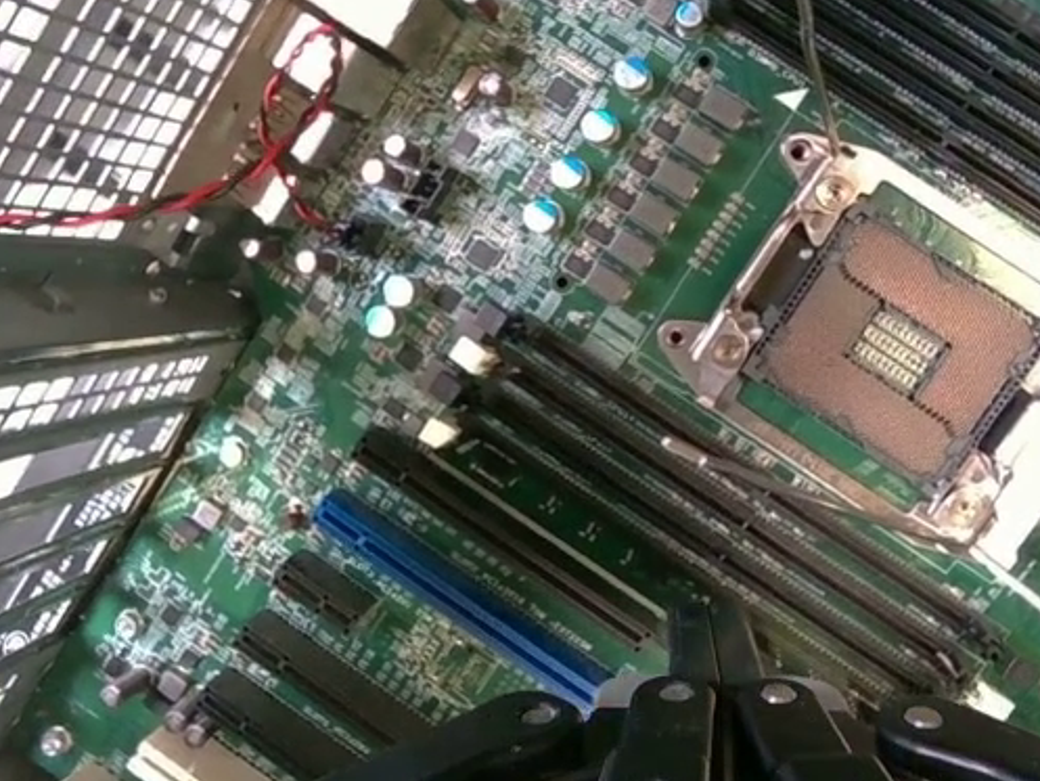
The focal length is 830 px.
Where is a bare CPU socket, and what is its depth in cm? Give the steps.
Pixel: (892, 336)
Edges: (799, 285), (996, 413)
Size in the image = √((996 − 799)² + (413 − 285)²) = 235 px
Actual size ≈ 5.8 cm
Depth = focal length × actual size / size in the image = 830 × 5.8 / 235 = 20.5 cm
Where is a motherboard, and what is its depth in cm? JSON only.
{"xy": [601, 202], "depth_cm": 21.2}
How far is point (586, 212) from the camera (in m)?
0.21
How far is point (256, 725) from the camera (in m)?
0.22
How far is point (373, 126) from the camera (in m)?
0.22
